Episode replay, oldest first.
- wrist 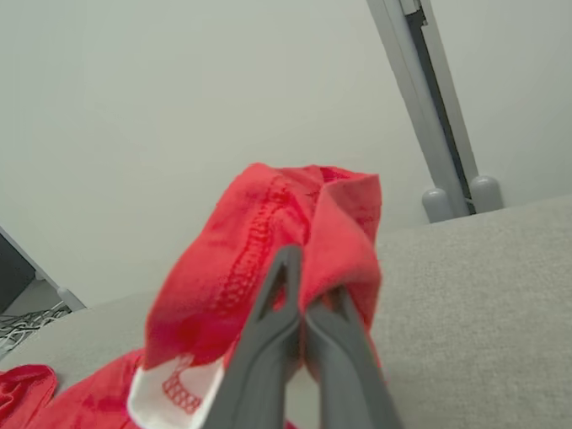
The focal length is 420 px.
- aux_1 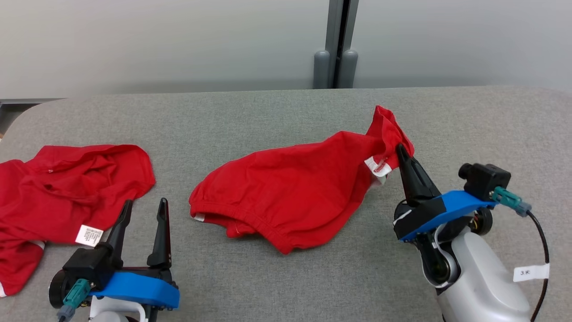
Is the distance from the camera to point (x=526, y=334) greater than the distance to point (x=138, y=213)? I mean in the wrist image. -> nope
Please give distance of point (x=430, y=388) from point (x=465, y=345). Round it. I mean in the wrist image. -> The 3D distance between point (x=430, y=388) and point (x=465, y=345) comes to 3 centimeters.
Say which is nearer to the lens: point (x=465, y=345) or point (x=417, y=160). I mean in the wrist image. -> Comparing point (x=465, y=345) with point (x=417, y=160), the nearer to the camera is point (x=465, y=345).
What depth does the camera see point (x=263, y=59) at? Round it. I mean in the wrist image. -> The camera is separated from point (x=263, y=59) by 60 centimeters.
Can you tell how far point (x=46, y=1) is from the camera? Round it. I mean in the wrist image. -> Point (x=46, y=1) is at a depth of 66 centimeters.
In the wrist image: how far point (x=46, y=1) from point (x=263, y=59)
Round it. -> The real-world distance between point (x=46, y=1) and point (x=263, y=59) is approximately 36 centimeters.
